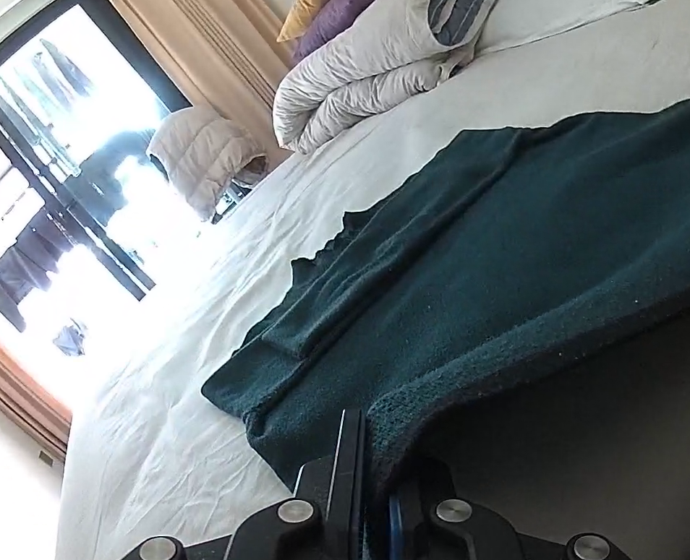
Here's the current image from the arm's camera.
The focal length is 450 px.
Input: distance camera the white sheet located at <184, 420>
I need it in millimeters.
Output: 560 millimeters.
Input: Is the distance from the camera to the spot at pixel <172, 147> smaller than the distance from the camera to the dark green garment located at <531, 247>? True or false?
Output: False.
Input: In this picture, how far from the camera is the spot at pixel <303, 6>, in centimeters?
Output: 145 centimeters.
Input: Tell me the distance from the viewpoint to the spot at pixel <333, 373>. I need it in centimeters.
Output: 39 centimeters.
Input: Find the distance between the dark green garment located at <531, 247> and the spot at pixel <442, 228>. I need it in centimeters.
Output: 13 centimeters.
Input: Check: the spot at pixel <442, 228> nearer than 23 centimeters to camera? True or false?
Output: False.
